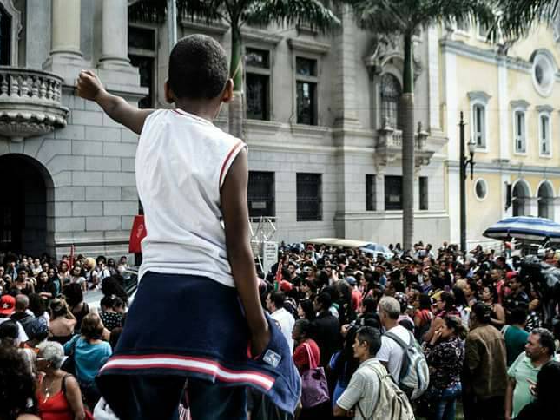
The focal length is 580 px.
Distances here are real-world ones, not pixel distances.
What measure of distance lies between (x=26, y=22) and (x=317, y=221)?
16.0 meters

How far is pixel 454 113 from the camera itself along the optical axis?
36.5 metres

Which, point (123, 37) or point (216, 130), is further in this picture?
point (123, 37)

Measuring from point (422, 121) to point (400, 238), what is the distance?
7290mm

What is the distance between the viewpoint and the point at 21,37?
19854mm

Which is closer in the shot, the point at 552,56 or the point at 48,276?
the point at 48,276

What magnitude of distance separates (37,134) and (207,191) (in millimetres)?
17583

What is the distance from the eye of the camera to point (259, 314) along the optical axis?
203 centimetres

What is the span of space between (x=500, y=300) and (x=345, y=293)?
333cm

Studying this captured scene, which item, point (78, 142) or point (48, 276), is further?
point (78, 142)

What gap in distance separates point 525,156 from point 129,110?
43863mm

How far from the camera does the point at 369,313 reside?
7364 millimetres

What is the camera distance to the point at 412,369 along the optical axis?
552 cm

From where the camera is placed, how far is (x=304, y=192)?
2942 cm

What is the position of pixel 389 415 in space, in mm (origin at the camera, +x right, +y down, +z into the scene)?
(883, 1658, 4702)

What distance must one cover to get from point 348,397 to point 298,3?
20462mm

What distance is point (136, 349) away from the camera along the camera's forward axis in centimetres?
198

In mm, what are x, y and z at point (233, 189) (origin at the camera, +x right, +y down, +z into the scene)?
(-167, -73, 2061)

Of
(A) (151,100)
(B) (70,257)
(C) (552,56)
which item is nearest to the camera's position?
(B) (70,257)

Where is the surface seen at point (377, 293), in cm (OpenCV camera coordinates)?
(162, 140, 973)

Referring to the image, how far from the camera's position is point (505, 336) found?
274 inches

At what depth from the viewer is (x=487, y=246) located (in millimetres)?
37559

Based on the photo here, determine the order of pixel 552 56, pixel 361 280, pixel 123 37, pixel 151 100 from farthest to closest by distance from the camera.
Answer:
pixel 552 56 → pixel 151 100 → pixel 123 37 → pixel 361 280
